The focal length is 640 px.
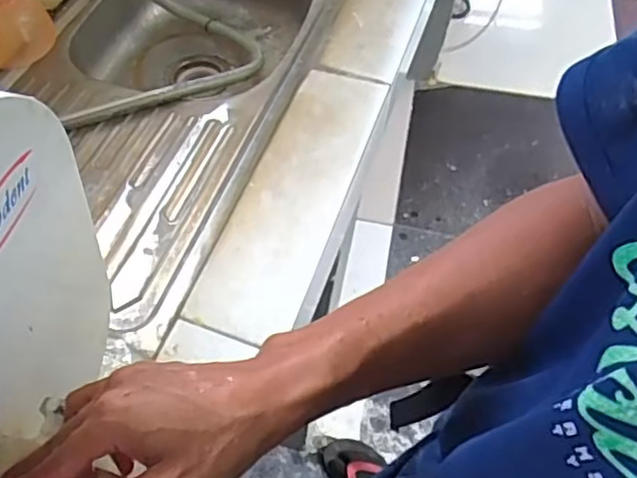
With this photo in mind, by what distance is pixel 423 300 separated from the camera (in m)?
0.381

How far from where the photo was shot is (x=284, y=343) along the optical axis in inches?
14.44

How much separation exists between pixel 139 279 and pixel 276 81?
1.107ft

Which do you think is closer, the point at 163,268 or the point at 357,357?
the point at 357,357

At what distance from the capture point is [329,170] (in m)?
0.744

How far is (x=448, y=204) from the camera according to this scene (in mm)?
1792

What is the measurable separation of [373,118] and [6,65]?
0.523 meters

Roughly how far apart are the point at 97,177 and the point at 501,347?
0.492 meters

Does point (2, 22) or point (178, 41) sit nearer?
point (2, 22)

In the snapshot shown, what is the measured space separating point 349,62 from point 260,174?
0.707ft

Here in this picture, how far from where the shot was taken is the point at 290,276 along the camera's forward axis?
65.4 cm

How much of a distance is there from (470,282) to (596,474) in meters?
0.133

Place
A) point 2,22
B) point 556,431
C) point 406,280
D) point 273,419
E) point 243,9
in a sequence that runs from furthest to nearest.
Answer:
point 243,9 → point 2,22 → point 406,280 → point 273,419 → point 556,431

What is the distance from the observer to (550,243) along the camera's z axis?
1.303 feet

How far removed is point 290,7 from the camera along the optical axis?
1047 millimetres

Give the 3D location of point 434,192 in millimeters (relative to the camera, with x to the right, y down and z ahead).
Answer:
(299, -127, 1812)

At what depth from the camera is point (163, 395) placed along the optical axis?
328 millimetres

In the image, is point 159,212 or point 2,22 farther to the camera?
point 2,22

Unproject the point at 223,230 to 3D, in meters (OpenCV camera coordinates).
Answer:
(-0.101, -0.010, 0.673)

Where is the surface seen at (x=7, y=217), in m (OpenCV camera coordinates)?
(-0.162, -0.011, 0.313)

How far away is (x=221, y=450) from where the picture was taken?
1.062 ft

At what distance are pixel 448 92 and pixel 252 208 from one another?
147.6 cm

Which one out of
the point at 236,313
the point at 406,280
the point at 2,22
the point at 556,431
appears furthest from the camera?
the point at 2,22
